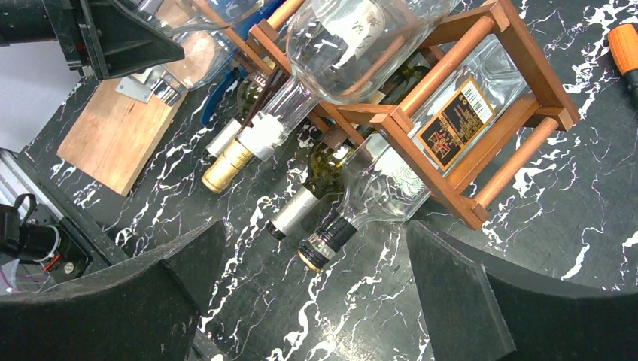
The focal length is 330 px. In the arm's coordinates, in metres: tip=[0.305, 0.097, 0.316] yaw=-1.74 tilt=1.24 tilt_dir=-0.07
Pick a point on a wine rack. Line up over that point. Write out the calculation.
Wine rack: at (543, 110)
Going straight down, the gripper lands at: (381, 274)
Error right in the picture ≈ 0.162 m
Error up in the picture ≈ 0.115 m
Picture right, in the arm's axes = (cos(yaw), sin(yaw)) = (cos(-1.74), sin(-1.74)) = (-0.168, -0.986)
Picture up, in the arm's axes = (-sin(yaw), cos(yaw)) = (0.986, -0.168)
Move = error right · picture right + error up · picture up = 0.162 · (-0.168, -0.986) + 0.115 · (0.986, -0.168) = (0.086, -0.179) m
New position = tip + move = (0.305, 0.097) + (0.086, -0.179) = (0.391, -0.082) m
Distance to move = √(0.086² + (-0.179)²) = 0.199 m
Lined up before the move (within 0.02 m)? 0.199 ≥ 0.02, so no
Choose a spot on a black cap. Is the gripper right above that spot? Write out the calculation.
Black cap: at (271, 229)
Going straight down, the gripper lands at: (381, 274)
Error right in the picture ≈ -0.116 m
Error up in the picture ≈ 0.050 m
Picture right, in the arm's axes = (cos(yaw), sin(yaw)) = (cos(-1.74), sin(-1.74)) = (-0.168, -0.986)
Picture up, in the arm's axes = (-sin(yaw), cos(yaw)) = (0.986, -0.168)
Move = error right · picture right + error up · picture up = -0.116 · (-0.168, -0.986) + 0.050 · (0.986, -0.168) = (0.069, 0.106) m
New position = tip + move = (0.305, 0.097) + (0.069, 0.106) = (0.374, 0.203) m
Distance to move = √(0.069² + 0.106²) = 0.126 m
Lined up (within 0.02 m)? 0.126 ≥ 0.02, so no
